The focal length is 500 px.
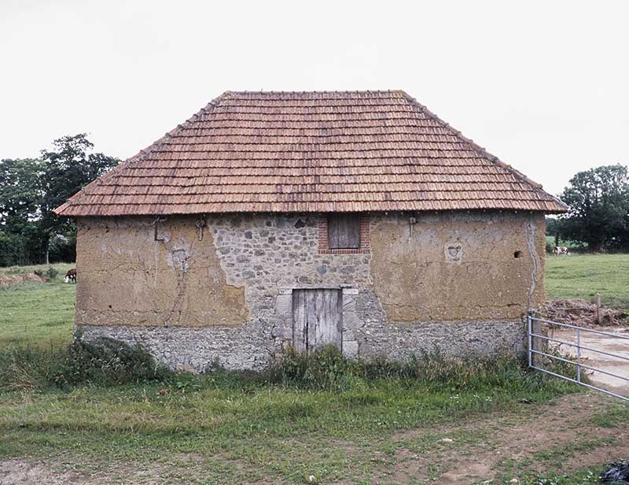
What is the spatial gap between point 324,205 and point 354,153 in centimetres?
191

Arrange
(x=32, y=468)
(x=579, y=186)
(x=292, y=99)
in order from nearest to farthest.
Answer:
(x=32, y=468)
(x=292, y=99)
(x=579, y=186)

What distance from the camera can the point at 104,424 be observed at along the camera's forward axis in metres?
7.56

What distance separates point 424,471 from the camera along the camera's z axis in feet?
20.4

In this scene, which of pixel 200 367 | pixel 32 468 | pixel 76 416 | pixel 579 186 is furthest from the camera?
pixel 579 186

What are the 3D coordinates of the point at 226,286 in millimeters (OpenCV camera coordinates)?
(-1833, 904, 10312)

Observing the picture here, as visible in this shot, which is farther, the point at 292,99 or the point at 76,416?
the point at 292,99

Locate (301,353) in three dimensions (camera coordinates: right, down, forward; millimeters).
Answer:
(-266, 2261, 10188)

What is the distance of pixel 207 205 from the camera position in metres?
10.1

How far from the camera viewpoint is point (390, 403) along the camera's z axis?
27.6 ft

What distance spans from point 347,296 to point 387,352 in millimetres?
1396

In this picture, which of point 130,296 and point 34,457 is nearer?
point 34,457

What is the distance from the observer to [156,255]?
34.2 ft

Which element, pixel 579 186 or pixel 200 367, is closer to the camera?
pixel 200 367

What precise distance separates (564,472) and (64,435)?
22.7 ft

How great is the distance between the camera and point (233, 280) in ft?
33.8

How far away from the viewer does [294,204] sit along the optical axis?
10102 millimetres

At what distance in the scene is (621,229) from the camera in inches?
1743

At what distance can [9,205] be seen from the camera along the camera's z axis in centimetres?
4028

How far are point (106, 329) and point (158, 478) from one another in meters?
4.99

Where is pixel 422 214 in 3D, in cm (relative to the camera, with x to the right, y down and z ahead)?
(225, -58, 1037)

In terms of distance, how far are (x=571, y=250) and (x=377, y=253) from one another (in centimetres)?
3930

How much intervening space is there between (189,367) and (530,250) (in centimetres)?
750
